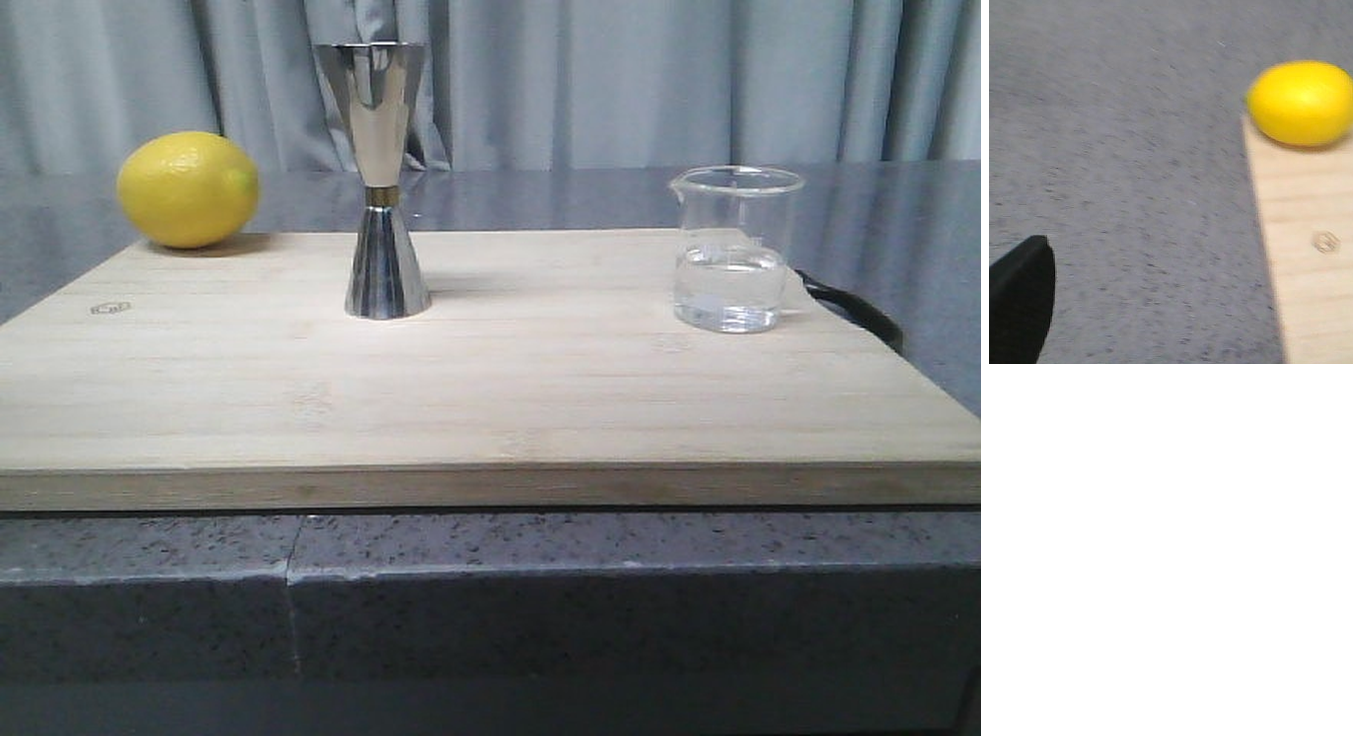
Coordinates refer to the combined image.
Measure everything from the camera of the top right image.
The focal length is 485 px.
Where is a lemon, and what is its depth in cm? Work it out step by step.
Position in the image: (1305, 103)
Opposite edges: (1305, 60), (1305, 147)
Size in pixels = 147 - 60 = 87 px
Actual size ≈ 6.6 cm
Distance = focal length * actual size / size in pixels = 485 * 6.6 / 87 = 36.8 cm
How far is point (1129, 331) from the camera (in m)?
0.305
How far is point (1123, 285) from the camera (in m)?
0.326
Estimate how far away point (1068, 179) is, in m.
0.388
